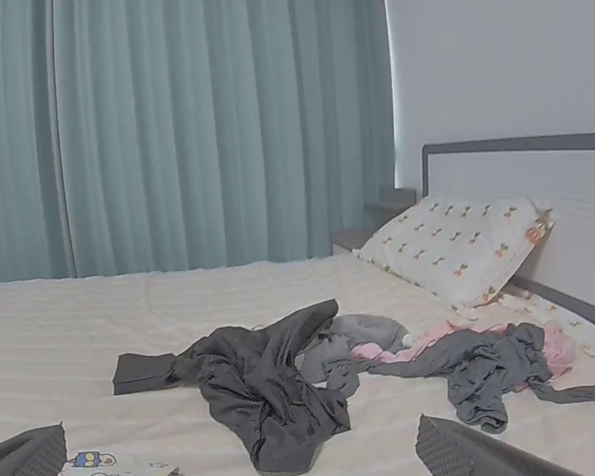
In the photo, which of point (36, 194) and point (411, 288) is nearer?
point (411, 288)

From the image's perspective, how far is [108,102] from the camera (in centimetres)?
154.8

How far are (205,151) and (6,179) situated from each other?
3.335ft

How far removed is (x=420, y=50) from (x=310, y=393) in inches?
61.94

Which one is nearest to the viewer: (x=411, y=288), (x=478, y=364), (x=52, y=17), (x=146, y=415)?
(x=146, y=415)

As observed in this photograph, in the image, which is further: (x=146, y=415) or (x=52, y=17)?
(x=52, y=17)

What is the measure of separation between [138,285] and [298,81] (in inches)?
47.63

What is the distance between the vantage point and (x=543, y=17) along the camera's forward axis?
0.907 meters

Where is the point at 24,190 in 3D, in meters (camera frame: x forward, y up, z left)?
(1.526, 0.242, 1.321)

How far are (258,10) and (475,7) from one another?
3.229ft

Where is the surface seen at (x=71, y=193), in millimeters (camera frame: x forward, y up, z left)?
(1577, 216, 1065)

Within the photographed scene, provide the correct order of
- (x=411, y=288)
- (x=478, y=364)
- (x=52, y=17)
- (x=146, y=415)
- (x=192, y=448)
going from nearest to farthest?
(x=192, y=448) < (x=146, y=415) < (x=478, y=364) < (x=411, y=288) < (x=52, y=17)

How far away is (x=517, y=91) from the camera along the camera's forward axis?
1079 mm

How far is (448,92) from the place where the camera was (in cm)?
144.5

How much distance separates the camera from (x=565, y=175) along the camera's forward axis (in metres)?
0.932

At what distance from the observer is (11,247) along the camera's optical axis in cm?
155.5

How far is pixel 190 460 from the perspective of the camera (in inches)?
18.50

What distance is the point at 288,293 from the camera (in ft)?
3.839

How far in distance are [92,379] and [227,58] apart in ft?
4.949

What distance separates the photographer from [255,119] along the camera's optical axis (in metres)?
1.724

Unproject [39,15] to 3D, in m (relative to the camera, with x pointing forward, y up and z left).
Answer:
(1.393, 1.108, 1.211)

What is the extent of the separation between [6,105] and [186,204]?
1.041 metres

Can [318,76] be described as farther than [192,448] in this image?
Yes
